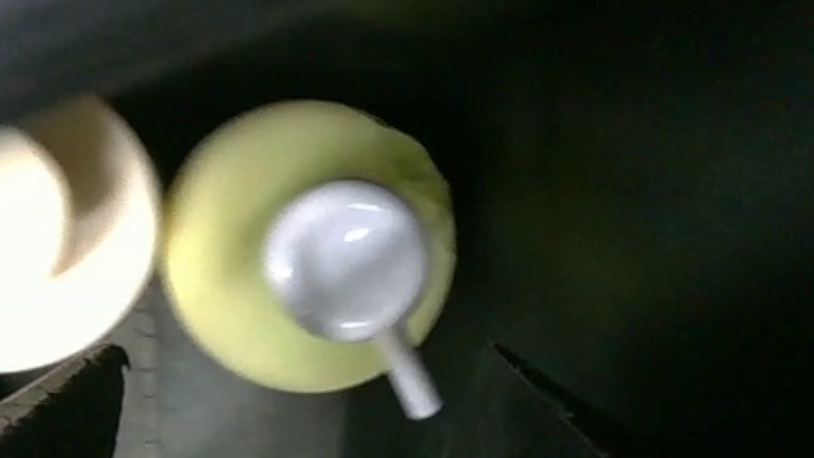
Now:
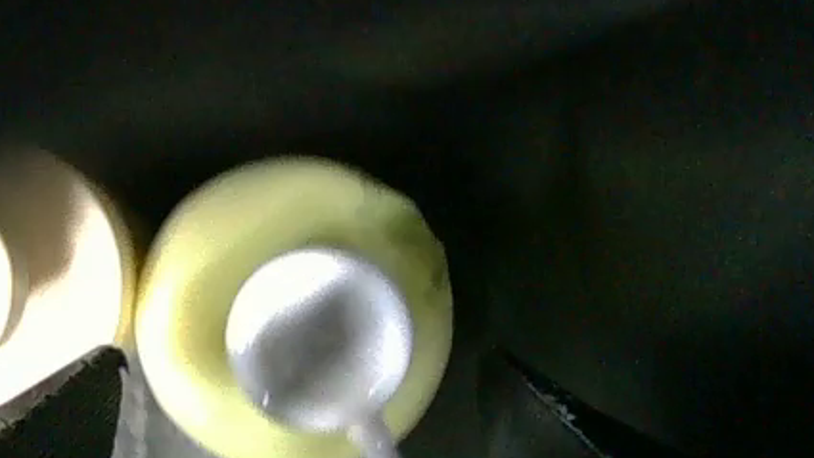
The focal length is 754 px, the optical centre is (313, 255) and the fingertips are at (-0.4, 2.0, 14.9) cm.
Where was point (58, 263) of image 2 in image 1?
[103, 195]
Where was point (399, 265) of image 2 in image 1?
[412, 199]
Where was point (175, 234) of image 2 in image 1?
[206, 169]
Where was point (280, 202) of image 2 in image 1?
[304, 138]
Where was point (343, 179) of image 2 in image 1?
[359, 120]
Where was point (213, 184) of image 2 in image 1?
[238, 127]
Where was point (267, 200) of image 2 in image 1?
[292, 136]
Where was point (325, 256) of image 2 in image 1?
[358, 184]
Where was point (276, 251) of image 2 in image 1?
[306, 183]
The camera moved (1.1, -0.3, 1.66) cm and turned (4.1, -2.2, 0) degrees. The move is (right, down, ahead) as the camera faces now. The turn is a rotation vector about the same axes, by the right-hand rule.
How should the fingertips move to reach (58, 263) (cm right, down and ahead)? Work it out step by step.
Same point in image 1: (103, 195)
Lens distortion: small
Without the rotation = (103, 195) rotated by (-4.1, 2.2, 0) degrees = (134, 249)
Shift in x = 134 - 58 = 76 px
Pixels from centre = 134 - 313 = -179 px
Depth = (focal length * move right - pixels from centre * move ahead) / shift = (754 * 1.1 - (-179) * 1.66) / 76 = (829.4 - (-297.14)) / 76 = 1126.54 / 76 = 14.8 cm
Right of the camera = (x - centre x) * depth / focal length = (58 - 313) * 14.8 / 754 = -5.0 cm
Down from the camera = (y - centre y) * depth / focal length = (263 - 255) * 14.8 / 754 = 0.2 cm
From the fingertips = (right, down, depth) - fingertips = (-5.0, 0.2, 14.8) - (-0.4, 2.0, 14.9) = (-4.6, -1.8, -0.1) cm
Would closing now pinch that exact spot? maybe
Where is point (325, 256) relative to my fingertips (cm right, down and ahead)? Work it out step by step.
Same point in image 1: (358, 184)
Lens distortion: small
Without the rotation = (358, 184) rotated by (-4.1, 2.2, 0) degrees = (387, 238)
Shift in x = 387 - 325 = 62 px
Pixels from centre = 387 - 313 = 74 px
Depth = (focal length * move right - pixels from centre * move ahead) / shift = (754 * 1.1 - 74 * 1.66) / 62 = (829.4 - 122.84) / 62 = 706.56 / 62 = 11.4 cm
Right of the camera = (x - centre x) * depth / focal length = (325 - 313) * 11.4 / 754 = 0.2 cm
Down from the camera = (y - centre y) * depth / focal length = (256 - 255) * 11.4 / 754 = 0.0 cm
From the fingertips = (right, down, depth) - fingertips = (0.2, 0.0, 11.4) - (-0.4, 2.0, 14.9) = (0.6, -2.0, -3.5) cm
Would closing now pinch that exact spot? no
